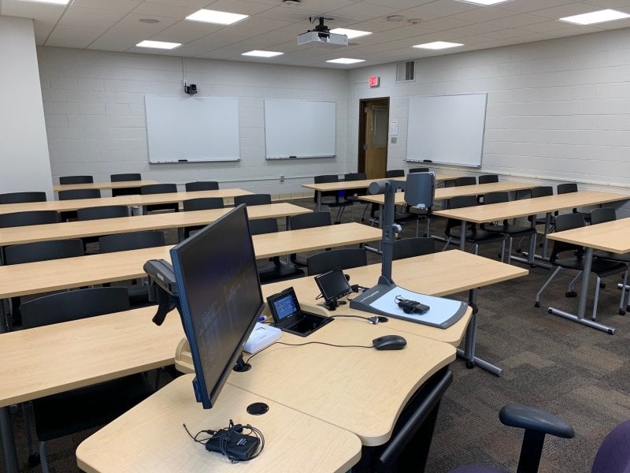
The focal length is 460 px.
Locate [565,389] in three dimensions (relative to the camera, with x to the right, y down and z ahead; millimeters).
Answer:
(1570, 959, 2871)

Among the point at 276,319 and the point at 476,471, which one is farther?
the point at 276,319

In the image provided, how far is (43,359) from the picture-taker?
1.71 m

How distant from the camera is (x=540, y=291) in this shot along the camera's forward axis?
13.7 feet

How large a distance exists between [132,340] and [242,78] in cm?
811

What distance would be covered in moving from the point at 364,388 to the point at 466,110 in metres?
7.39

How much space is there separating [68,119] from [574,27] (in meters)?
7.62

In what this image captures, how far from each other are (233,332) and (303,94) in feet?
30.1

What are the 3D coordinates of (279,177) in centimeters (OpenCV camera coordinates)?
(-76, -126, 989)

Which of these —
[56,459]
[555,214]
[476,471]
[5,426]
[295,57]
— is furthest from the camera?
[295,57]

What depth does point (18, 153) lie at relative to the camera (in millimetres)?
5668

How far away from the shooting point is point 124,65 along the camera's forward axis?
26.0 feet

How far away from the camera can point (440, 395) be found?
171 cm

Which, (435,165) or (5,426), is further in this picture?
(435,165)

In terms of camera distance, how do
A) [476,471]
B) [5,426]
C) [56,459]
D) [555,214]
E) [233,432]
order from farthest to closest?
[555,214]
[56,459]
[5,426]
[476,471]
[233,432]

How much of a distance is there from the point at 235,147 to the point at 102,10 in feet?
14.2

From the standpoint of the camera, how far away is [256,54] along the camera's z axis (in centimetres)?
816

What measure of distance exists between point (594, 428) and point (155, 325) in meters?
2.37

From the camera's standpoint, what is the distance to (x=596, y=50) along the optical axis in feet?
20.0

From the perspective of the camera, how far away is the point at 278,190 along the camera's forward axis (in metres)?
9.92

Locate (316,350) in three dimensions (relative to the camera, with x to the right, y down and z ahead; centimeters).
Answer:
(0, 42, 168)

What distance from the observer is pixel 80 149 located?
7.85 m

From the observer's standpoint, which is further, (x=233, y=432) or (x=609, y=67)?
(x=609, y=67)
